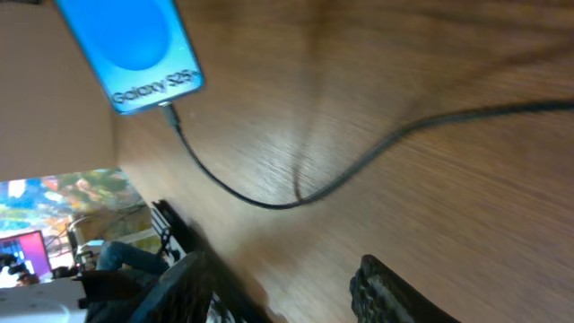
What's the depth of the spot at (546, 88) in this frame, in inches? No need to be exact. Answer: ~5 inches
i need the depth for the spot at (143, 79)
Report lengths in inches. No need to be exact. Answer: ~9 inches
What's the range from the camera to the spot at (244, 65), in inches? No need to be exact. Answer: ~12 inches
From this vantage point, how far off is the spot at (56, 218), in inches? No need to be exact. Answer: ~86 inches
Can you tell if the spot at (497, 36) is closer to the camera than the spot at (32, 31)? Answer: yes
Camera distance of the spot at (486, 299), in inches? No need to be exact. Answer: ~6 inches
